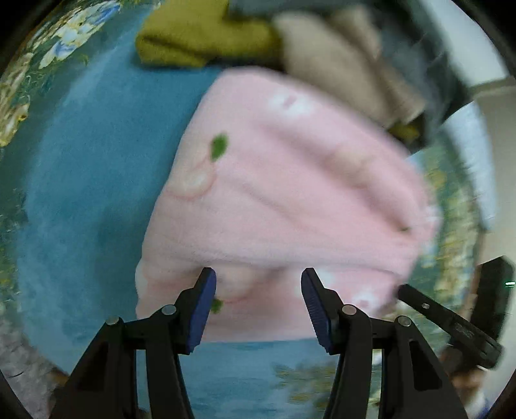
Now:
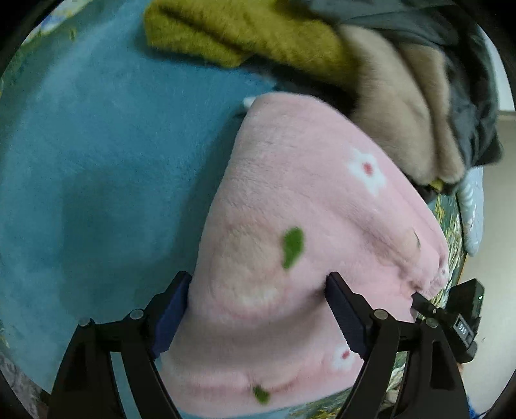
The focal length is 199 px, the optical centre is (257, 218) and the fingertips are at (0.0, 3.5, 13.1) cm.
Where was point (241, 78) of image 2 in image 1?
[208, 74]
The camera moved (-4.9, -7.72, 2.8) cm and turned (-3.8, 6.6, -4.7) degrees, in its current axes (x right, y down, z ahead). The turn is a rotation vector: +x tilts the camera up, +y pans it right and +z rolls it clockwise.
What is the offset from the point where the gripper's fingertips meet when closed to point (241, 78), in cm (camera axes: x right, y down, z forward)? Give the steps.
In image 1: (208, 74)
Lens distortion: too large to triangulate
Depth by eye ≈ 14.9 cm
Right of the camera ≈ -1.5 cm
Down from the camera ≈ -12.9 cm
From the fingertips = (right, down, depth) - fingertips = (-1.5, -12.9, 14.9) - (0.0, 3.5, 13.1) = (-1.5, -16.4, 1.8) cm
Between the fingers? no
